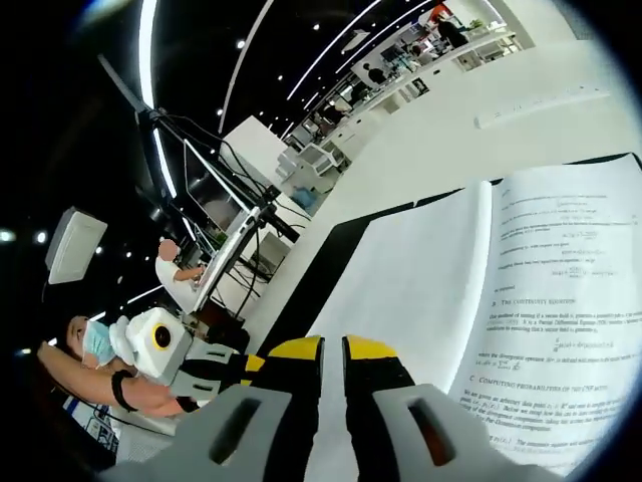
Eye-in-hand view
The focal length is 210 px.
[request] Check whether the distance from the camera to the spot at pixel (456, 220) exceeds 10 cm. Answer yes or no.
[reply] yes
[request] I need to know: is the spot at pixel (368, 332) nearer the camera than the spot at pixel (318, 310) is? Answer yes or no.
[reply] yes
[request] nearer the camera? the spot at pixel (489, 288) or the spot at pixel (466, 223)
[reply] The spot at pixel (489, 288) is in front.
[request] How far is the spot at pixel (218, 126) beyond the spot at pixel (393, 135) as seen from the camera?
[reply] The spot at pixel (218, 126) is farther by 285.3 cm.
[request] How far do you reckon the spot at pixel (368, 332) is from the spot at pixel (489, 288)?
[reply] I get 10.5 cm.
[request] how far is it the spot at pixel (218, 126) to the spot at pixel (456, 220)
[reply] They're about 469.3 cm apart.
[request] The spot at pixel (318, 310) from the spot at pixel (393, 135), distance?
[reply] Around 53.7 cm, point to point.
